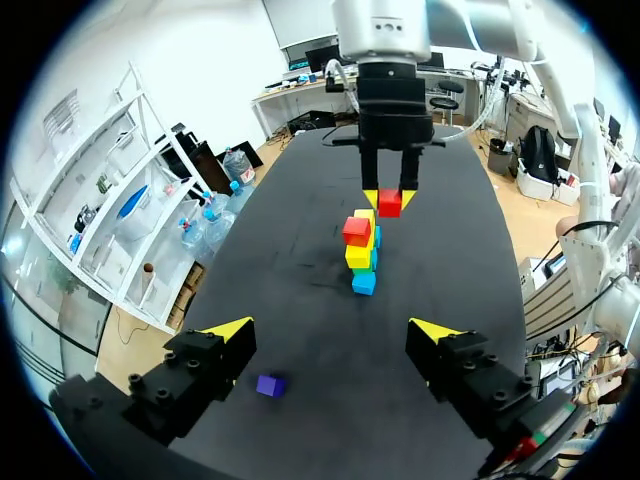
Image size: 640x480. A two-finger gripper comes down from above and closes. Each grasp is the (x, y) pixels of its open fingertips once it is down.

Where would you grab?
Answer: [[270, 399], [276, 371]]

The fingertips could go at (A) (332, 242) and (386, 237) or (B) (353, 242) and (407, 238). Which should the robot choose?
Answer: A

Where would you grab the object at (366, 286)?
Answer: [[340, 266], [377, 225]]

